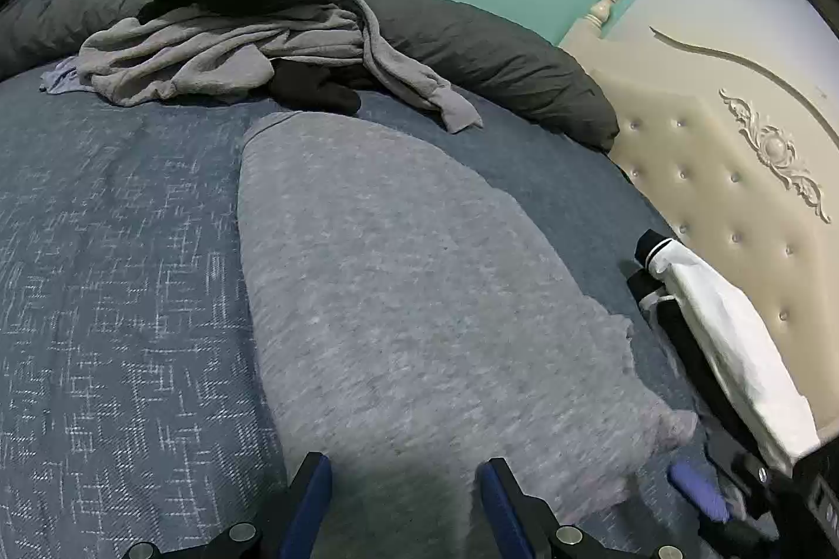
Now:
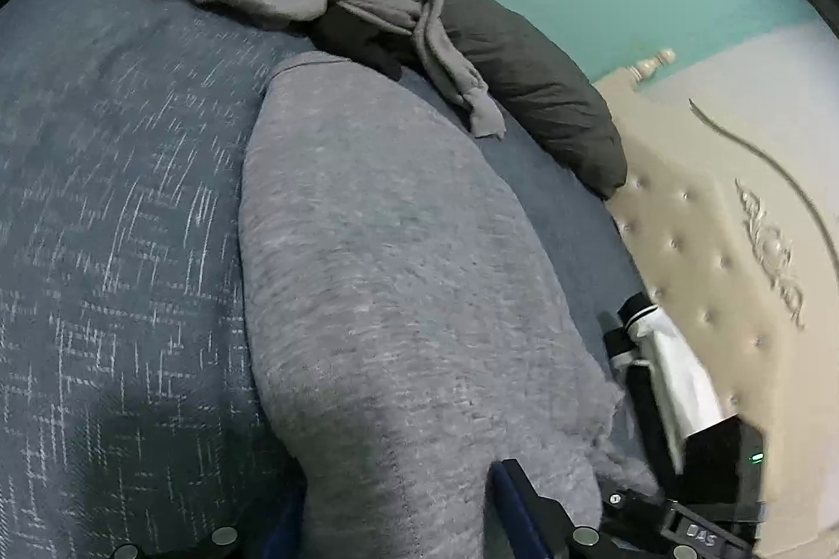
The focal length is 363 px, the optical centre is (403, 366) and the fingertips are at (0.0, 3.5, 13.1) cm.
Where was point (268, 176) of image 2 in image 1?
[251, 231]
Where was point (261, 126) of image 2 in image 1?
[241, 192]
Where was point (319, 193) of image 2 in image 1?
[289, 231]
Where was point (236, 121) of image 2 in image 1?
[225, 194]
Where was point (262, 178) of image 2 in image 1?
[248, 234]
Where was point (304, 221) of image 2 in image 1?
[279, 257]
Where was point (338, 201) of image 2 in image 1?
[306, 232]
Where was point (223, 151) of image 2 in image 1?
[221, 221]
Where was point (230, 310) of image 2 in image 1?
[250, 332]
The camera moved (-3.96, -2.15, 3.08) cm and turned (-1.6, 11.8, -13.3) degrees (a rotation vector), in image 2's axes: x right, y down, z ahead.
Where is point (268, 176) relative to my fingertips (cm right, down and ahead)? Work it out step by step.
In image 1: (251, 231)
Lens distortion: large, but it has little effect on this depth
With the camera's turn undone = (251, 231) rotated by (1.6, -11.8, 13.3) degrees = (194, 159)
Parallax in x = 194 − 268 = -74 px
Pixels from centre = 194 − 403 = -209 px
Depth = (focal length × move right − pixels from centre × move ahead) ÷ parallax = (363 × (-3.96) − (-209) × 3.08) ÷ (-74) = (-1437.48 − (-643.72)) ÷ (-74) = -793.76 ÷ (-74) = 10.7 cm
Right of the camera ≈ -4.7 cm
Down from the camera ≈ -6.6 cm
From the fingertips = (right, down, depth) − fingertips = (-4.7, -6.6, 10.7) − (0.0, 3.5, 13.1) = (-4.7, -10.1, -2.4) cm
Between the fingers? no
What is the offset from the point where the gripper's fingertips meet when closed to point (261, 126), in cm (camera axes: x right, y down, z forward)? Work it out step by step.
In image 1: (241, 192)
Lens distortion: too large to triangulate
Estimated depth ≈ 13.4 cm
Right of the camera ≈ -6.7 cm
Down from the camera ≈ -11.4 cm
From the fingertips = (right, down, depth) − fingertips = (-6.7, -11.4, 13.4) − (0.0, 3.5, 13.1) = (-6.7, -14.9, 0.3) cm
Between the fingers? no
